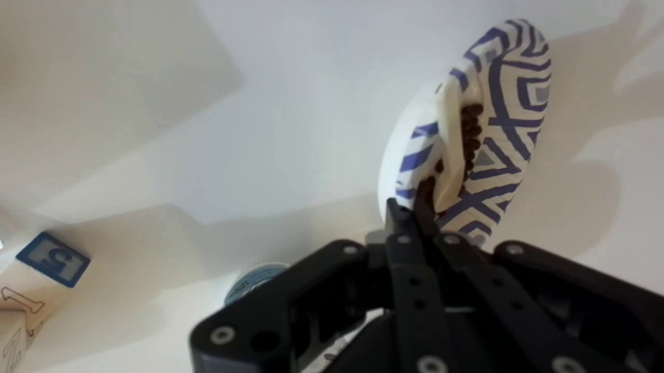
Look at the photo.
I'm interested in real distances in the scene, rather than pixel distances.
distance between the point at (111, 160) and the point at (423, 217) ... 170 millimeters.
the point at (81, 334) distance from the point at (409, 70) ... 261 millimeters.
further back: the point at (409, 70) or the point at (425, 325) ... The point at (409, 70).
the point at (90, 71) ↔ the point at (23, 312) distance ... 125 millimeters.
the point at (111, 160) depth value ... 208 millimeters.
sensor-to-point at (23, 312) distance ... 190 millimeters.
